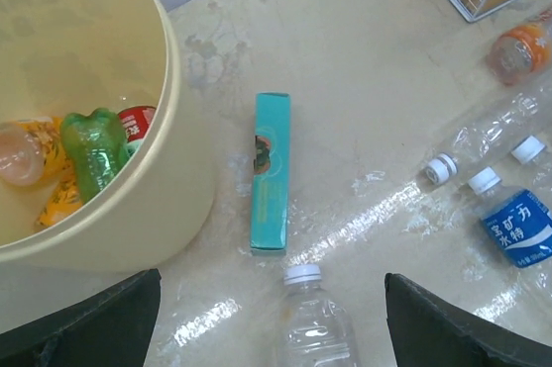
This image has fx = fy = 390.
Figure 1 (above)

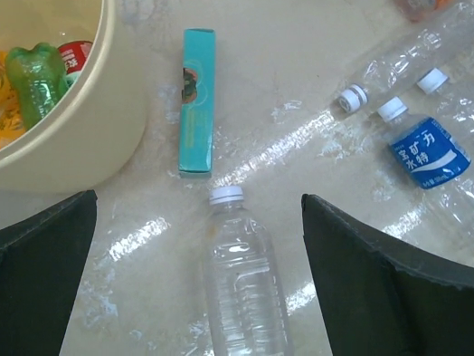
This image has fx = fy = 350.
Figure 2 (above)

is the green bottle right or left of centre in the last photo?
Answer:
Left
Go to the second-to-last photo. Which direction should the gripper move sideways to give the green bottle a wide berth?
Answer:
Right
